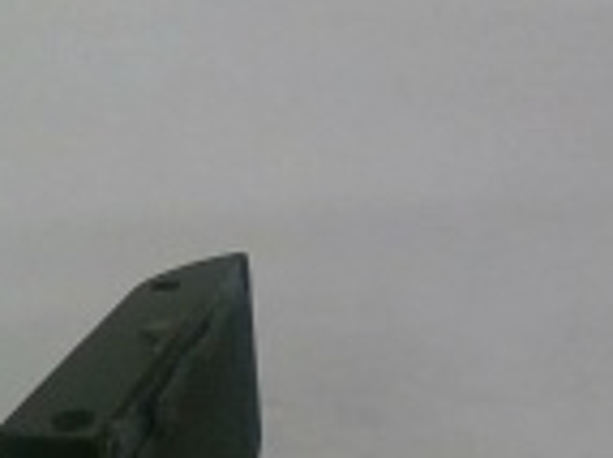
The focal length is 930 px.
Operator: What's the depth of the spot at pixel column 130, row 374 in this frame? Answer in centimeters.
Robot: about 7.6 centimeters
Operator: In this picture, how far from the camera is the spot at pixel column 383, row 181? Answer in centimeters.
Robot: about 18.7 centimeters
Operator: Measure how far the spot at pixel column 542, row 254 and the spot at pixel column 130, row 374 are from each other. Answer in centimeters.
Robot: about 11.7 centimeters
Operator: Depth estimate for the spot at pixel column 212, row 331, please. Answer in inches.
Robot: about 3.4 inches
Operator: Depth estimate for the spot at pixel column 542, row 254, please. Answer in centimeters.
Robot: about 17.7 centimeters
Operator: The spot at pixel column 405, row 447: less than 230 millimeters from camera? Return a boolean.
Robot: true
